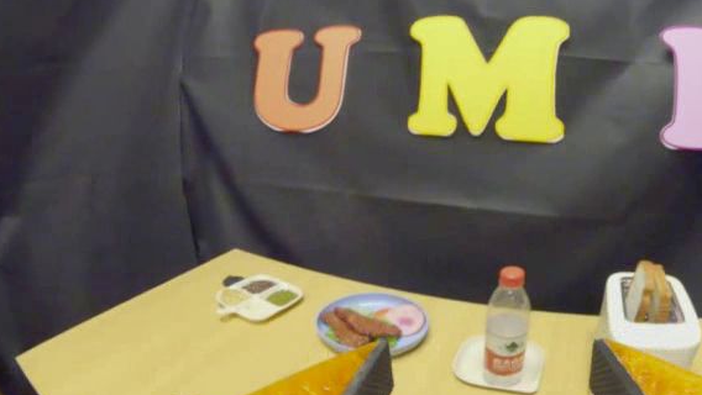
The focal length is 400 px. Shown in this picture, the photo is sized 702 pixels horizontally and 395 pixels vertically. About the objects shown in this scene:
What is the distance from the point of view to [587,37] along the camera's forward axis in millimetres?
641

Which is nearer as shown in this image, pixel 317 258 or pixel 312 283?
pixel 312 283

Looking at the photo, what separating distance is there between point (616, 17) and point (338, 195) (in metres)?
0.785

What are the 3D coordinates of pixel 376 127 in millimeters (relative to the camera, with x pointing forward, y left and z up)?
(895, -54, 180)

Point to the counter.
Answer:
[166, 343]

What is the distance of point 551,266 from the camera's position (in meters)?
0.763

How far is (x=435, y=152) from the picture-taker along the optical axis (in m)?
0.842

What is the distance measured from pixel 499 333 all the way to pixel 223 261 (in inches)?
31.04

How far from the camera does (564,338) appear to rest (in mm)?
587

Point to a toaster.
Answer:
(648, 319)

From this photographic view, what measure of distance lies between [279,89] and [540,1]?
676mm

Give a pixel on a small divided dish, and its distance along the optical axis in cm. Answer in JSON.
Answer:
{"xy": [260, 295], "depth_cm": 81.4}

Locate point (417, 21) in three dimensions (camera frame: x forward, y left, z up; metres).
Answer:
(0.810, -0.122, 0.452)

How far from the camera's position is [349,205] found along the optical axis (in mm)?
964

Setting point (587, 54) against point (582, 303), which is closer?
point (587, 54)

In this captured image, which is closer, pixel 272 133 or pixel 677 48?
pixel 677 48

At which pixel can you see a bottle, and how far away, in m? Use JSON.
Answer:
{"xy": [507, 325], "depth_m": 0.457}

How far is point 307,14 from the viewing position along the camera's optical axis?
937mm

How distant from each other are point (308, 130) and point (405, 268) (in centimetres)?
44.7

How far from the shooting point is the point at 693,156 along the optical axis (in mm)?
566

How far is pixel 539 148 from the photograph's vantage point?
0.734 m
